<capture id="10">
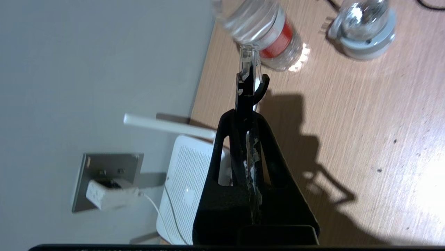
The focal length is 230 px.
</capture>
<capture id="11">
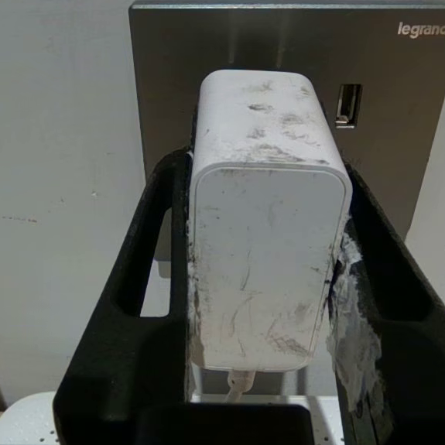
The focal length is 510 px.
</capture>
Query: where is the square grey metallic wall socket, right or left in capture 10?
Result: Left
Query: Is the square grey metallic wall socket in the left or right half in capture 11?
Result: Right
